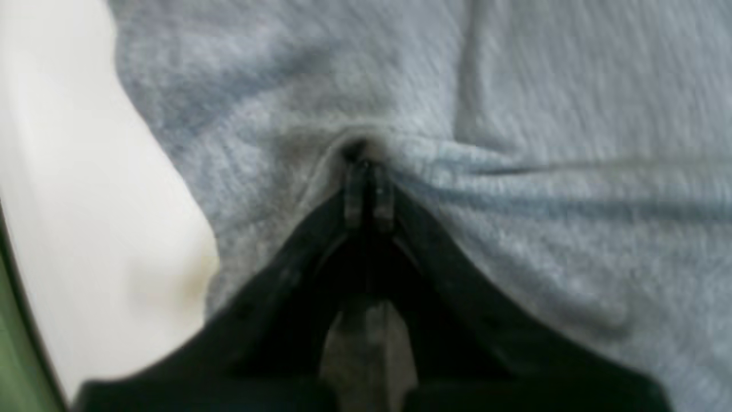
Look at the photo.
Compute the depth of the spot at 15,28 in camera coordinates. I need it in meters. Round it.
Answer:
0.12 m.
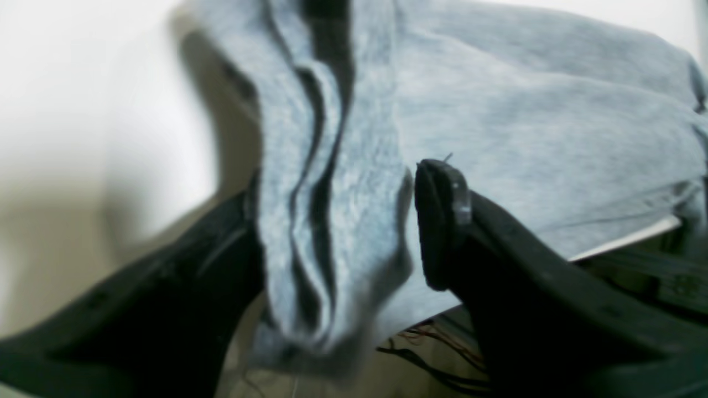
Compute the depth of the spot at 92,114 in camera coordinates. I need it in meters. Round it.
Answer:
0.09 m.
